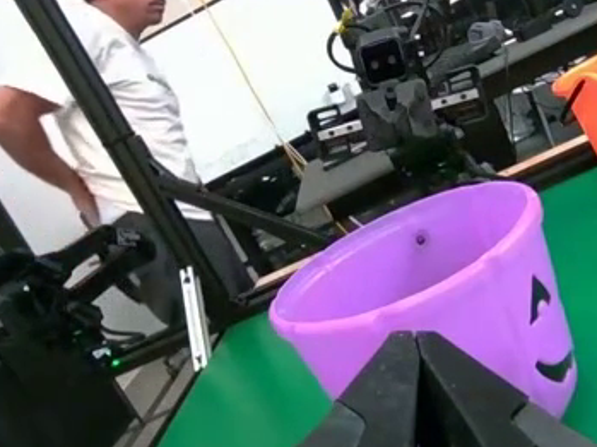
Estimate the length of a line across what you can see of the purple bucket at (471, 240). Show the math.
Physical size ≈ 14.9 cm
Edges: (296, 350), (556, 291)
Size in pixels = √((556 - 296)² + (350 - 291)²) = 267 px
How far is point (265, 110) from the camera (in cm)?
379.2
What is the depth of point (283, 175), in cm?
391.5
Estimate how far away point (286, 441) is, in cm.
47.0
